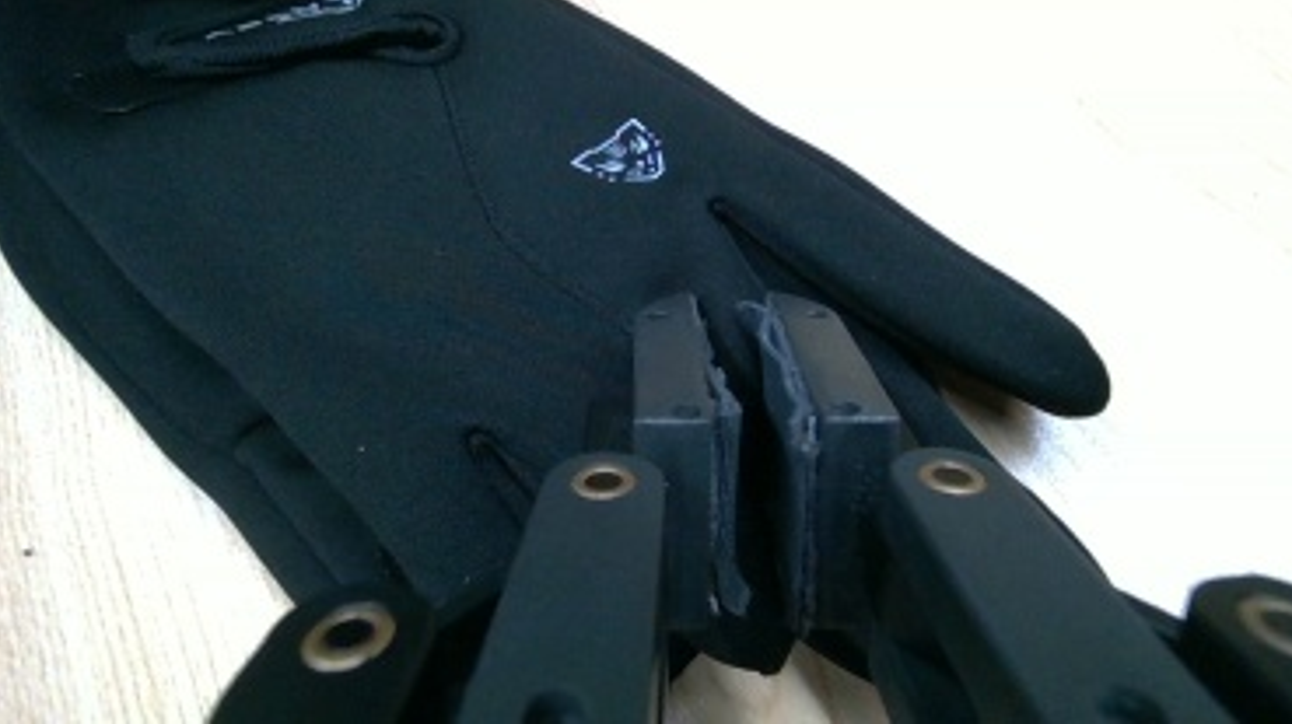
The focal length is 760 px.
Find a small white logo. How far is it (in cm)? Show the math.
Pixel: (624, 159)
Opposite edges: (586, 150), (660, 150)
Size in pixels = 660 − 586 = 74 px
True size ≈ 1.2 cm
Depth = focal length × true size / size in pixels = 760 × 1.2 / 74 = 12.3 cm
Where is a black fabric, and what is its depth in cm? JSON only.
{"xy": [351, 197], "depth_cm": 12.2}
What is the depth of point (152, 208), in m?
0.125
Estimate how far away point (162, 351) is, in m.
0.118
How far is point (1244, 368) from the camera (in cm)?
12.5
